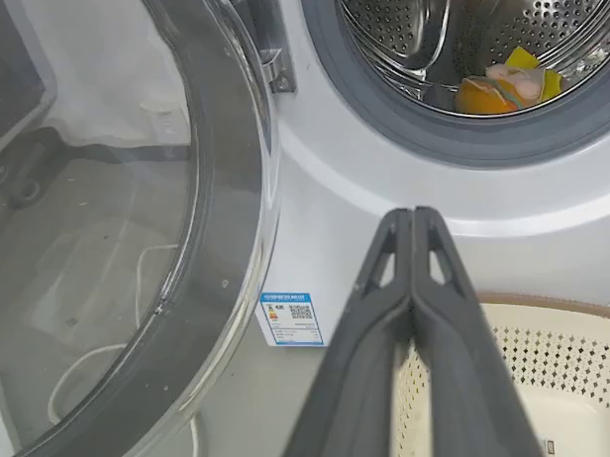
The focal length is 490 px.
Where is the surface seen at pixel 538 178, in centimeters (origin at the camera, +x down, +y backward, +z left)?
(-5.0, -46.4, -23.9)

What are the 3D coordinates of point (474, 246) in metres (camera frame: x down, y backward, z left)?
(0.023, -0.521, -0.187)

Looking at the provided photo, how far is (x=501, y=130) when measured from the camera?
468 millimetres

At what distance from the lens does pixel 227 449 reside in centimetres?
65.9

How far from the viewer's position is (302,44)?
1.441 ft

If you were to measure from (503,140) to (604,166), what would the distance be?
0.350ft

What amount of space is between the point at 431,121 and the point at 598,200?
197mm

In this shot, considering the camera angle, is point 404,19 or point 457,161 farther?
point 404,19

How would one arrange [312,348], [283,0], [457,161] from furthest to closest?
1. [312,348]
2. [457,161]
3. [283,0]

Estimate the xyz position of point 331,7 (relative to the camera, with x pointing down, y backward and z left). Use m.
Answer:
(-0.190, -0.408, -0.021)

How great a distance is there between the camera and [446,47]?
2.535 feet

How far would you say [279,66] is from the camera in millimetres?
448

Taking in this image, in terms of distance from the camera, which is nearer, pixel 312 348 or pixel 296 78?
pixel 296 78

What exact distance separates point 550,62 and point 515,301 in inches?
14.60

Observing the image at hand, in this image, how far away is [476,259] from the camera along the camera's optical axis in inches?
20.85

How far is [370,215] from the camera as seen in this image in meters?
0.53

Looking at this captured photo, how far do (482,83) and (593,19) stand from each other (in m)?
0.19

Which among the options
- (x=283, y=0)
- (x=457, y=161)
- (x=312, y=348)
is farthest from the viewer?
(x=312, y=348)

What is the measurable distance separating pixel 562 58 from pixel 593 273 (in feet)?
1.11

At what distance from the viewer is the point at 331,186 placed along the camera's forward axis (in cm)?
51.7

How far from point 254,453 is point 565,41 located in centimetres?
71.8

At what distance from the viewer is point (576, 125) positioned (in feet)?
1.37

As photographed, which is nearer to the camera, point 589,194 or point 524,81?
point 589,194
